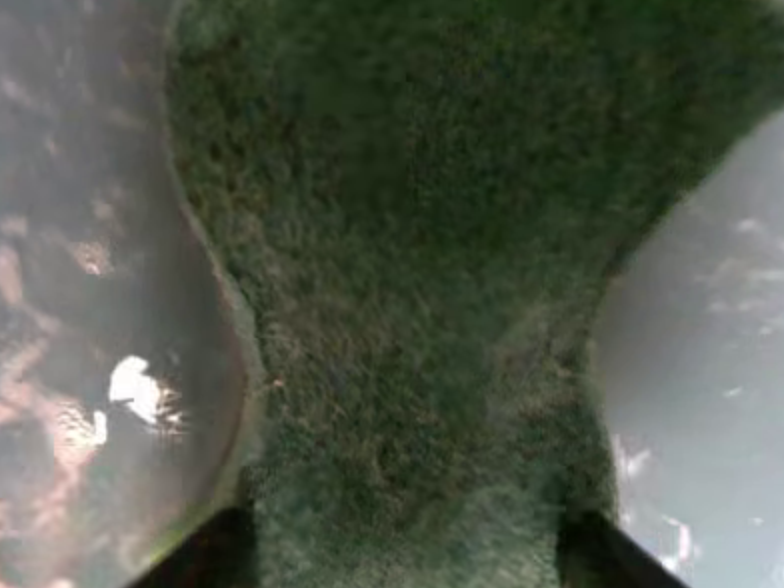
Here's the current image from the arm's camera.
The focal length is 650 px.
distance from fingertips to the green sponge located at (427,255) ... 4cm
